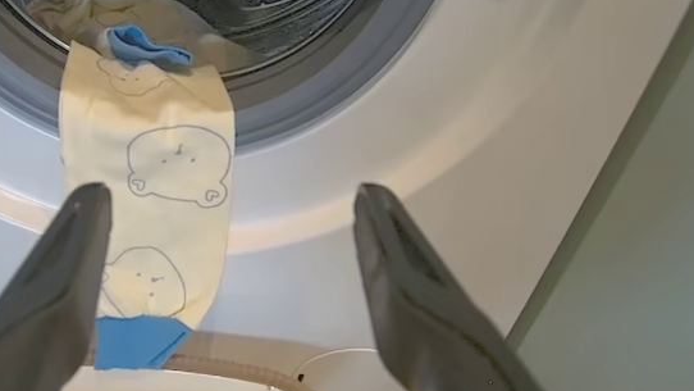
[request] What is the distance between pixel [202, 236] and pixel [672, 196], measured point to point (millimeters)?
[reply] 322 mm
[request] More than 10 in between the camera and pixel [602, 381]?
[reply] Yes
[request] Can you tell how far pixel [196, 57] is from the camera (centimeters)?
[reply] 50 cm
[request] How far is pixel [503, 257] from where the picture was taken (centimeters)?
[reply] 49 cm
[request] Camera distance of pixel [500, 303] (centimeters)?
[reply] 52 cm
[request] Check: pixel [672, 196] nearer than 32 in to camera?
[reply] Yes
